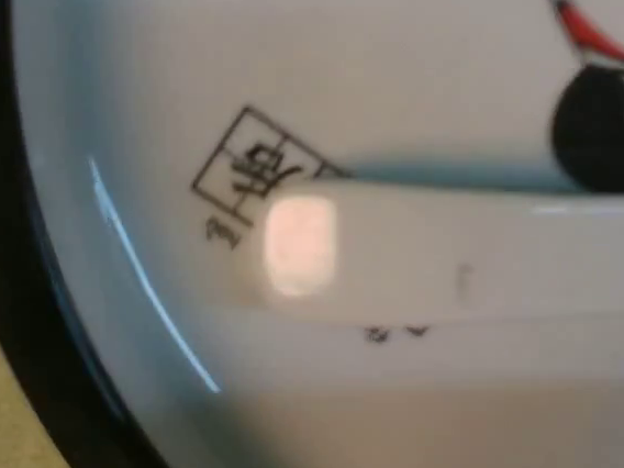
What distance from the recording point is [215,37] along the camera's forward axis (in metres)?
0.115

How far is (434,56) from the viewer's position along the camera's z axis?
0.388 feet

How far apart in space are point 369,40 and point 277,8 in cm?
1.1

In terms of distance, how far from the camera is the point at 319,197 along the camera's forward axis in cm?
11.8

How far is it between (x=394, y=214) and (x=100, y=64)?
3.8 cm

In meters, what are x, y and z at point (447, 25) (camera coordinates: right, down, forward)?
(0.016, -0.025, 0.118)

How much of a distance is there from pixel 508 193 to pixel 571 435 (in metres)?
0.034

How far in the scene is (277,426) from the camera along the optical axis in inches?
4.88

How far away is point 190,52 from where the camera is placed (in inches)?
4.52

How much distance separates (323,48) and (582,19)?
0.032 metres

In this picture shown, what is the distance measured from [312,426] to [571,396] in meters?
0.034

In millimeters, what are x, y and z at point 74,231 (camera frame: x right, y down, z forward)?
(-26, 0, 113)

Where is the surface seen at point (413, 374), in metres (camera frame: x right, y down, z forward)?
(0.013, 0.018, 0.125)

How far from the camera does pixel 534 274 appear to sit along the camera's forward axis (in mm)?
122

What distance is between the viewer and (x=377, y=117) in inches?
4.67

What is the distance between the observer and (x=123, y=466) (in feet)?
0.368

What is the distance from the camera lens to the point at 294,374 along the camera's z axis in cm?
12.3
